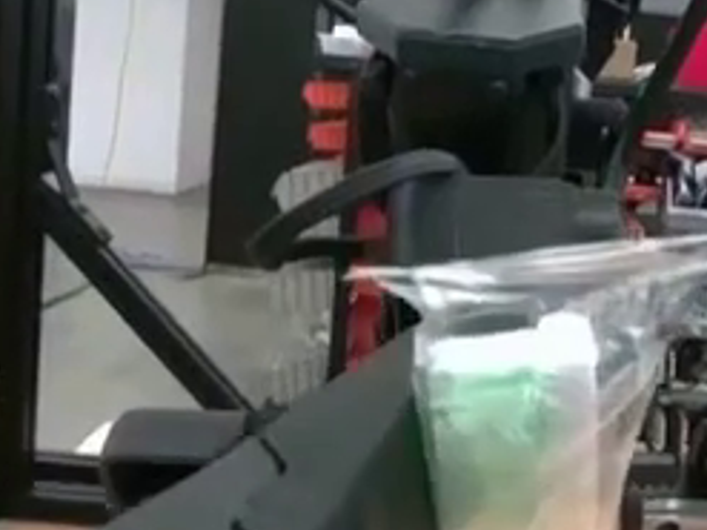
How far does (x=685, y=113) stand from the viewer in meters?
2.09

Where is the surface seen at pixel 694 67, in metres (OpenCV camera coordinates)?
(0.827, -0.479, 2.117)

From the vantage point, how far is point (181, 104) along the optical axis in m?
4.94

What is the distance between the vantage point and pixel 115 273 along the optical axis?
64.9 cm

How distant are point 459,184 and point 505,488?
13.9 cm

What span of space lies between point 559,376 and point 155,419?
0.560ft

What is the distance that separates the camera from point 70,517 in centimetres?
68.3

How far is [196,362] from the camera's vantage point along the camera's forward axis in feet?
2.13

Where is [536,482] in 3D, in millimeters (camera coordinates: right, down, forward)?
(18, 21, 91)

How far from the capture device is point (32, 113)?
0.64 metres

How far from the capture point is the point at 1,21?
24.64 inches

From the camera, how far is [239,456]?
0.246 ft

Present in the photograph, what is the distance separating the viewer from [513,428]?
0.292 ft

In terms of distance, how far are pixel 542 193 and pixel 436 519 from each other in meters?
0.14

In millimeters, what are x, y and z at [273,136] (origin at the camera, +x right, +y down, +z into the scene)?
(-324, -562, 4095)
